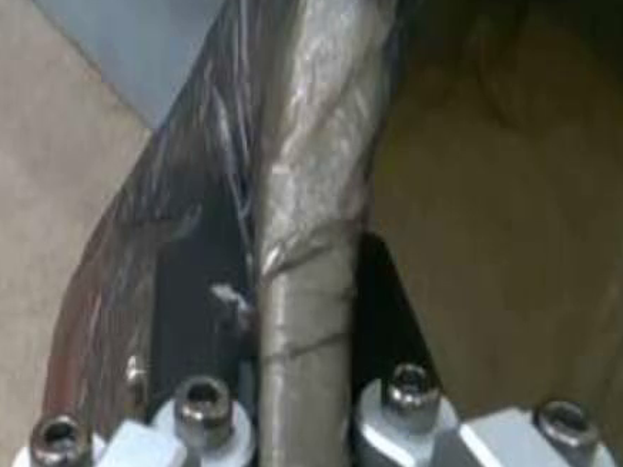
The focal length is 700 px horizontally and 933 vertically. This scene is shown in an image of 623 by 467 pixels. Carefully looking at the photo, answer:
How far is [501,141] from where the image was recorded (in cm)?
20.4

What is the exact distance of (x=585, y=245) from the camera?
0.212 meters

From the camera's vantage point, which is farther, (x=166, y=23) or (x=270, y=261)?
(x=166, y=23)

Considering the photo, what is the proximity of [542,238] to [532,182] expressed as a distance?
0.040 feet

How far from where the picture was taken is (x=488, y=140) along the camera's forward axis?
0.667ft

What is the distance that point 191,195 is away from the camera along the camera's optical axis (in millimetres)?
143

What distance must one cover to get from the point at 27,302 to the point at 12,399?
0.221 feet

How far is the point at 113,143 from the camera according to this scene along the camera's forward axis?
624mm

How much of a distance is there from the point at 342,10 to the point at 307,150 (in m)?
0.016

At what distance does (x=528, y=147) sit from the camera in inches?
8.09

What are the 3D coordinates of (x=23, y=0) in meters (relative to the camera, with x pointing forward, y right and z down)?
(0.717, -0.311, -0.191)

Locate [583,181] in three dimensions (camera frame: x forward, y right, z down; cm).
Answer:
(20.9, 7.2, -1.1)

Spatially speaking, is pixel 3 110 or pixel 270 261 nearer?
pixel 270 261

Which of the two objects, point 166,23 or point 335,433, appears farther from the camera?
point 166,23

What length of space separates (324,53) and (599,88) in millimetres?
130

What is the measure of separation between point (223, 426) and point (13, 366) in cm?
45.0

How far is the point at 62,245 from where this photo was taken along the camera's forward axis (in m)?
0.551

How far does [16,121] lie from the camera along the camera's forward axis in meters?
0.619

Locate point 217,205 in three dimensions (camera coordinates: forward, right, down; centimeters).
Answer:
(13.2, -1.8, -0.4)

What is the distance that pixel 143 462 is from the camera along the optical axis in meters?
0.077

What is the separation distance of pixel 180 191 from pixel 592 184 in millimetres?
121
